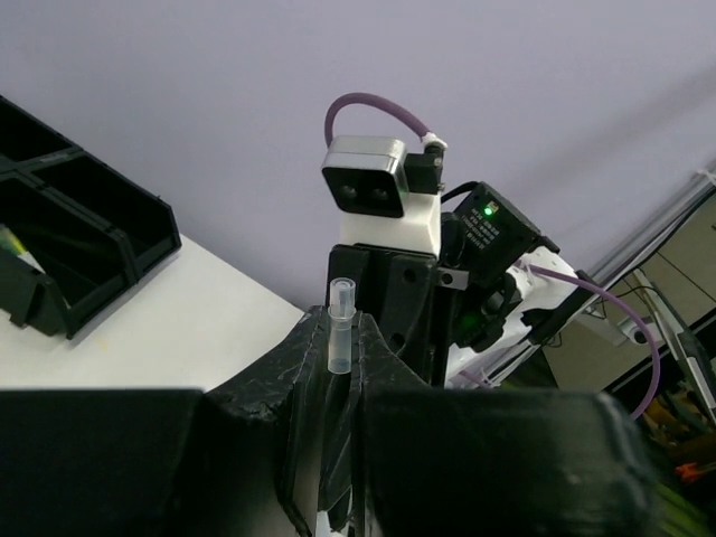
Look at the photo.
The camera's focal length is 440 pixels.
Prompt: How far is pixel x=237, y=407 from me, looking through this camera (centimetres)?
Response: 6.8

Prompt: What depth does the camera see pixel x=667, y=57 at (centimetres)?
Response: 57.4

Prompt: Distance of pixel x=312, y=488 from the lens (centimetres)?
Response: 8.4

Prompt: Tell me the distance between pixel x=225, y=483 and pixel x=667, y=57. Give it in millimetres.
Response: 744

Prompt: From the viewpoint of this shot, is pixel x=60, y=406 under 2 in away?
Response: yes

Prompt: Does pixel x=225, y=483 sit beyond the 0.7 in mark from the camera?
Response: yes

